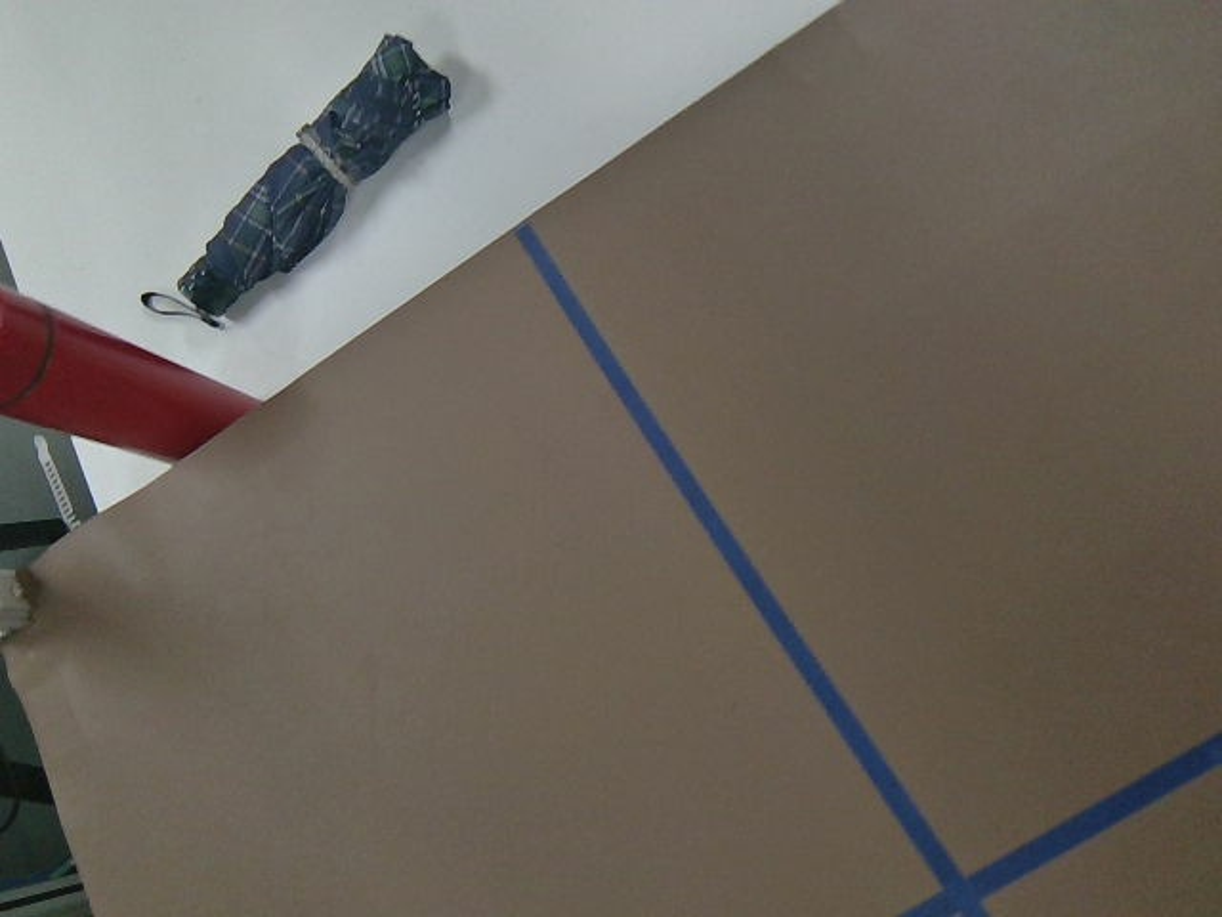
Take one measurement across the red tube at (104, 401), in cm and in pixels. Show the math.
Real size ≈ 5.3 cm
Opposite edges: (88, 439), (130, 345)
Size in pixels = √((130 − 88)² + (439 − 345)²) = 103 px
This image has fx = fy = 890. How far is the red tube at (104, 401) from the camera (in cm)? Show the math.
Distance from the camera = focal length × real size ÷ size in pixels = 890 × 5.3 ÷ 103 = 45.8 cm
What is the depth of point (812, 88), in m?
0.468
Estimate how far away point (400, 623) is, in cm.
46.1
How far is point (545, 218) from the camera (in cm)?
49.1
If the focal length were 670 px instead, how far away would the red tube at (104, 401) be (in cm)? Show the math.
Distance from the camera = focal length × real size ÷ size in pixels = 670 × 5.3 ÷ 103 = 34.5 cm
